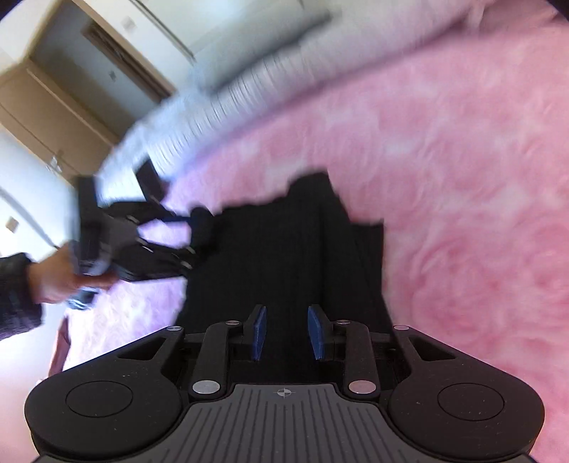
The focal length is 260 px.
Report the depth value at the surface at column 207, row 110. Report lengths in m.
0.532
How far would I have to move to get from the surface at column 246, row 40 to the surface at column 207, row 110 in a straight line (m)?
0.201
Estimate the distance that separates the surface at column 82, row 354 and the surface at column 348, row 451. Report lengths in m.
0.818
Given the surface at column 487, row 198 and the surface at column 82, row 354, return the one closer to the camera.
surface at column 487, row 198
How far is the surface at column 514, row 200 located from the surface at column 84, row 203 (m)?
0.421
Need the farther of the surface at column 348, row 451 and the surface at column 84, row 203 from the camera.
surface at column 84, row 203
